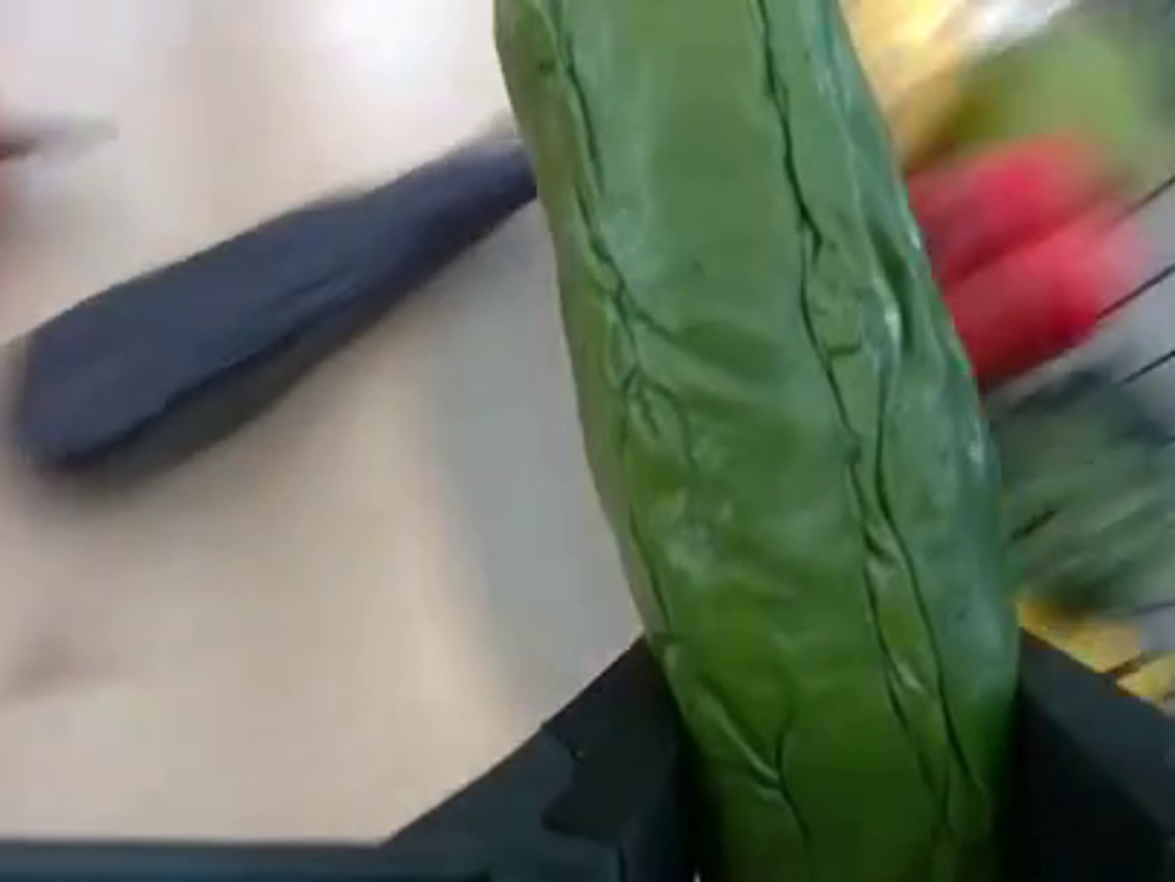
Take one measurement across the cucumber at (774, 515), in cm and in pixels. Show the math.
Real span ≈ 3.2 cm
Opposite edges: (622, 549), (994, 468)
Span in pixels = sqrt((994 - 622)^2 + (549 - 468)^2) = 381 px
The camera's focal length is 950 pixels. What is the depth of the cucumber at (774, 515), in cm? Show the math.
Depth = focal length * real span / span in pixels = 950 * 3.2 / 381 = 8.0 cm
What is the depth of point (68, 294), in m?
0.235
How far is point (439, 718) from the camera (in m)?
0.224
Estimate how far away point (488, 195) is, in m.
0.262
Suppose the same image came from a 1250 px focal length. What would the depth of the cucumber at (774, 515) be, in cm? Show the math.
Depth = focal length * real span / span in pixels = 1250 * 3.2 / 381 = 10.5 cm
